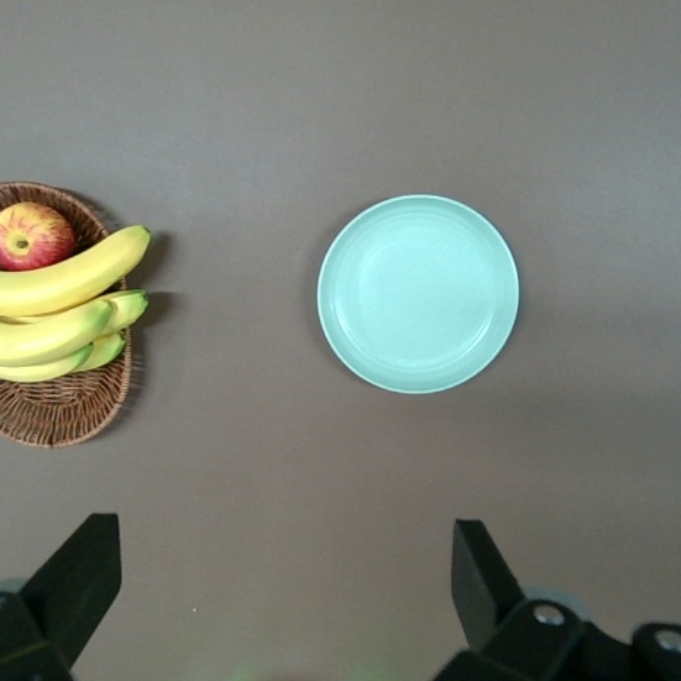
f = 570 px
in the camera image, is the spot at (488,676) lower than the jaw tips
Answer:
Yes.
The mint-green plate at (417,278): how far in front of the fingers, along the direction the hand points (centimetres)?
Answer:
42.4 centimetres or so.
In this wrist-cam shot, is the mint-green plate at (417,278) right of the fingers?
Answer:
Yes.
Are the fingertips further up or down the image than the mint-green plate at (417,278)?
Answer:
In the image, the fingertips appear further down.
